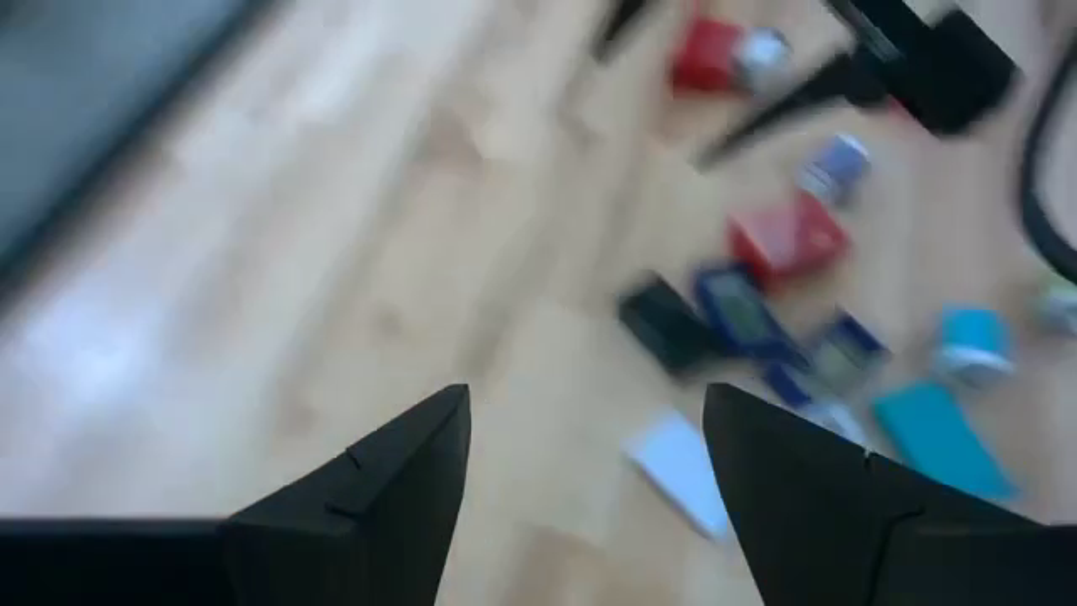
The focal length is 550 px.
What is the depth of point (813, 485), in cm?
7.1
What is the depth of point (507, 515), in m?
0.292
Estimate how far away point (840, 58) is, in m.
0.200
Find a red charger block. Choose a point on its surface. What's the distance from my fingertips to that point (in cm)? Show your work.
Where the fingertips would meet: pixel (593, 403), depth ≈ 11.0 cm
Red charger block: pixel (786, 238), depth ≈ 33.0 cm
Ahead = object depth - fingertip depth = 33.0 - 11.0 = 22.0 cm
Right of the fingertips ≈ 13.8 cm
Down from the fingertips ≈ -6.2 cm
Straight-line distance = sqrt(ahead^2 + right^2 + down^2) = sqrt(22.0^2 + 13.8^2 + (-6.2)^2) = 26.7 cm
